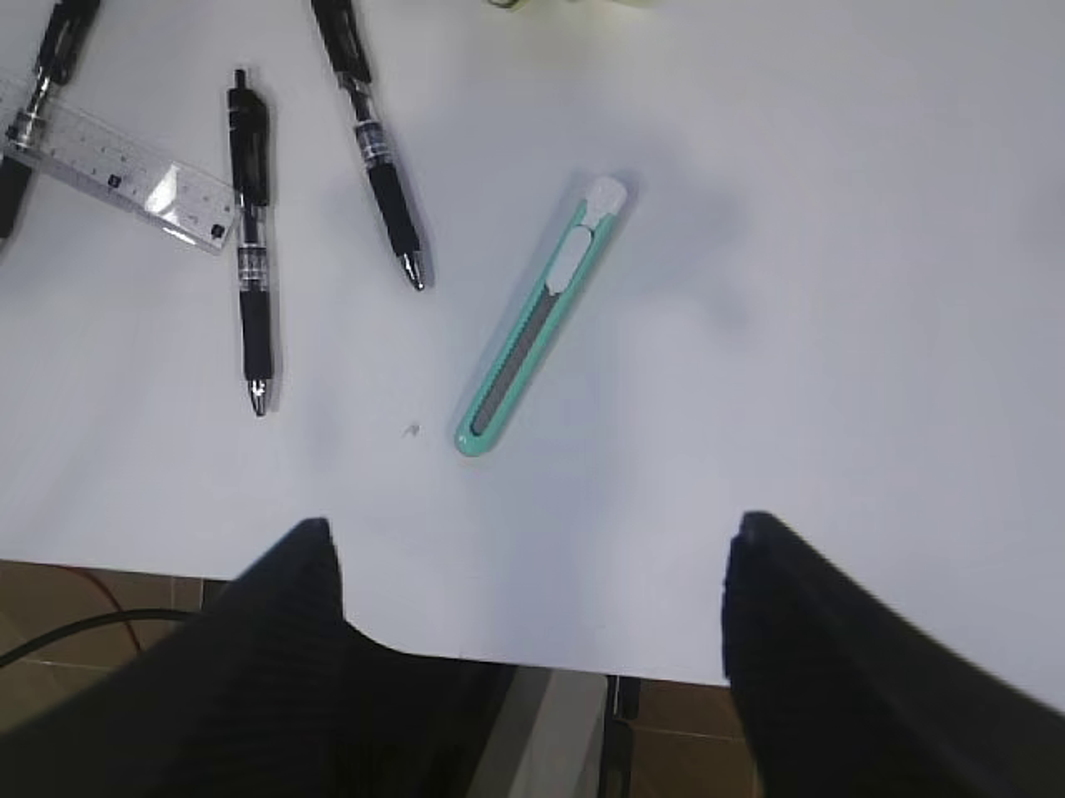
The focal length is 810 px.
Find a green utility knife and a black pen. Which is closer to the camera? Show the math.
Green utility knife: pixel (586, 236), depth ≈ 32.6 cm
Black pen: pixel (57, 70), depth ≈ 36.3 cm
Compare the depths: 32.6 < 36.3
Closer to the camera: green utility knife
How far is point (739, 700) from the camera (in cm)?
11.3
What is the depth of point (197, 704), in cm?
7.3
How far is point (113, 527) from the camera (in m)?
0.374
